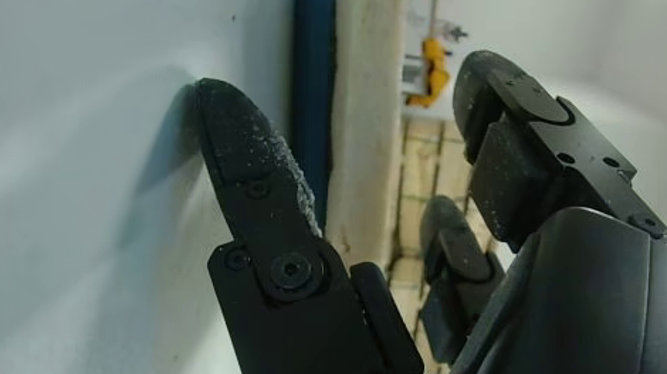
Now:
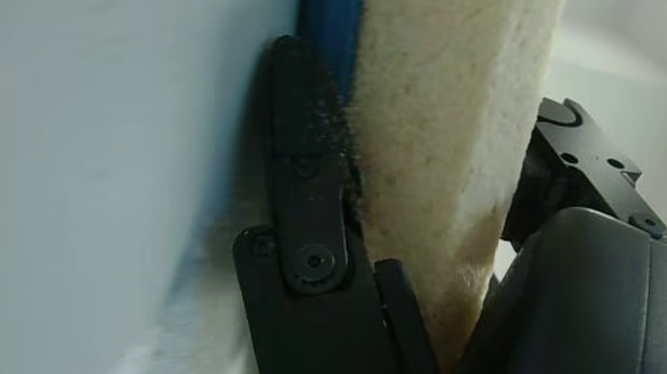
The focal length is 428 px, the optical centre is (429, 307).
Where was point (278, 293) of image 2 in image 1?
moved
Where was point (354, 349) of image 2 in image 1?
moved
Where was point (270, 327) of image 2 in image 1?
moved
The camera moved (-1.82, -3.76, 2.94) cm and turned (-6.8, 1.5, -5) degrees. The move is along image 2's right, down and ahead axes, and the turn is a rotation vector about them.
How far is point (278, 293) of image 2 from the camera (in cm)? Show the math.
In image 1: it moved, so can't triangulate
Depth ~ 7.7 cm
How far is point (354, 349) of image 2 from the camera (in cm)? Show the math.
In image 1: it moved, so can't triangulate
Depth ~ 7.8 cm
